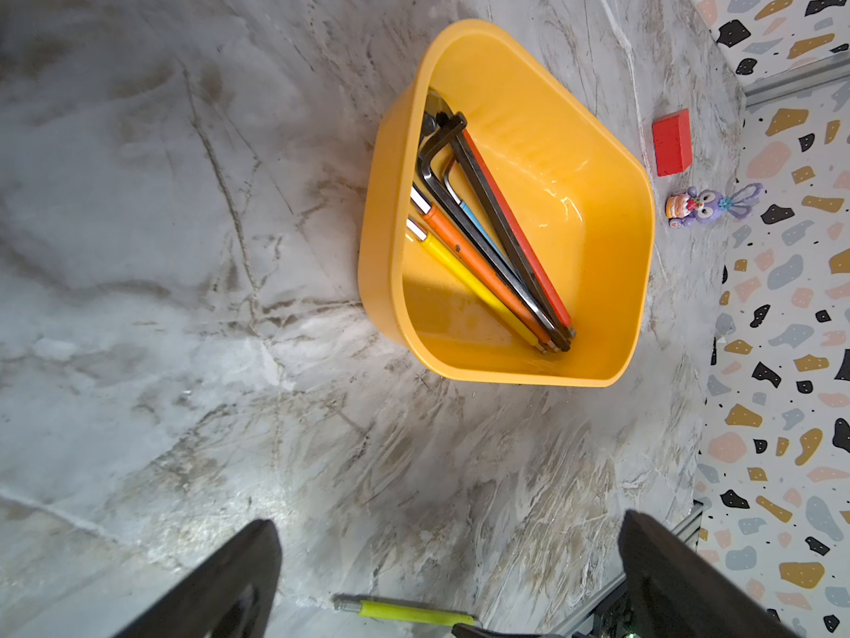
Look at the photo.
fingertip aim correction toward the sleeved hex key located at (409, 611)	2.9 cm left, then 19.5 cm down
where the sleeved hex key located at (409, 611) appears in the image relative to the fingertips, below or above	below
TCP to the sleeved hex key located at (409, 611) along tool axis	8.2 cm
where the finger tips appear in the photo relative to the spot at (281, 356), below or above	below
